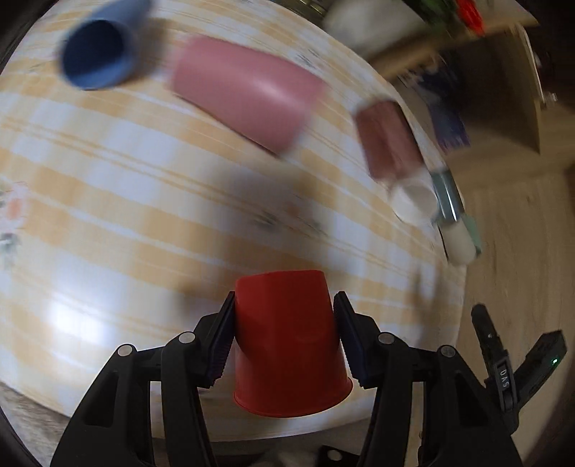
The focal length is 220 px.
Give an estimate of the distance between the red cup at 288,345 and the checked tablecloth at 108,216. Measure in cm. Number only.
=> 13.4
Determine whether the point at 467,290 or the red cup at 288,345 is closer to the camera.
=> red cup at 288,345
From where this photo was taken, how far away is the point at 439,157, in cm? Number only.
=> 46.6
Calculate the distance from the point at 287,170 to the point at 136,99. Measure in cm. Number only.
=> 14.8
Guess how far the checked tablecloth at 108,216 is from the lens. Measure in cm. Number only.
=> 11.0
